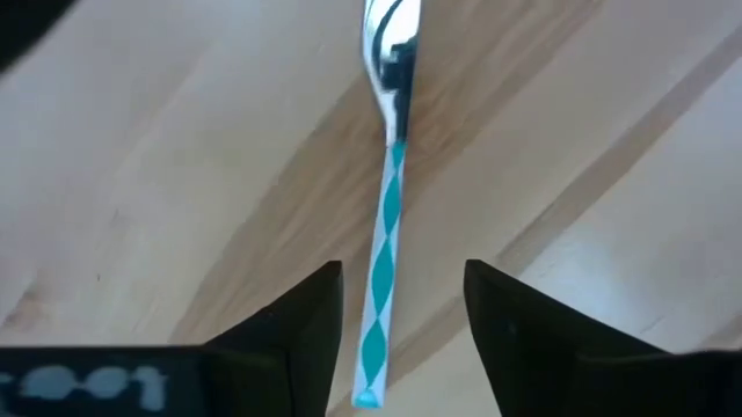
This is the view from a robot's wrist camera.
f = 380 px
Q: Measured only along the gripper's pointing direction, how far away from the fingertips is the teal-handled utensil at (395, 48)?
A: Roughly 1.7 inches.
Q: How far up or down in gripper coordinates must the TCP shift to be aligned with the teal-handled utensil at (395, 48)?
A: Up by 2.5 inches.
